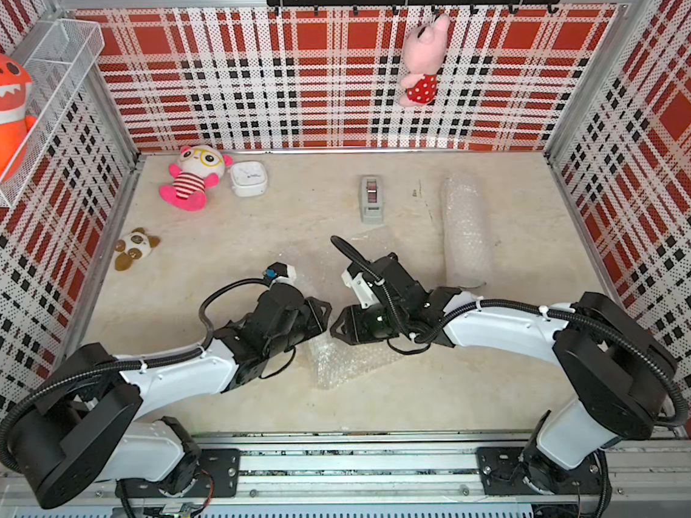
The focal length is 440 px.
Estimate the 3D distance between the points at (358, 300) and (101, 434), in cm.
46.3
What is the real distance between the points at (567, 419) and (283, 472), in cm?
46.7
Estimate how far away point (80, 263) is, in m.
1.032
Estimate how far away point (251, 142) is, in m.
1.279
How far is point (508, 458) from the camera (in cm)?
75.8
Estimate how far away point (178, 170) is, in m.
1.113
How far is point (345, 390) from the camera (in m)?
0.842
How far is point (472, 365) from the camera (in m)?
0.871
